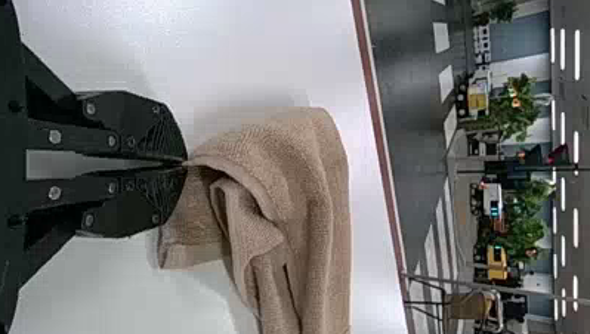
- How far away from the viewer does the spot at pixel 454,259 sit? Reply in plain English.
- From the lens, the spot at pixel 454,259 is about 20.8ft away.
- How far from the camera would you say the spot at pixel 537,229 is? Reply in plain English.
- In camera coordinates, the spot at pixel 537,229 has a depth of 31.0ft.
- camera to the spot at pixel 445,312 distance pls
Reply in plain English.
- The distance from the camera to the spot at pixel 445,312 is 10.5ft.
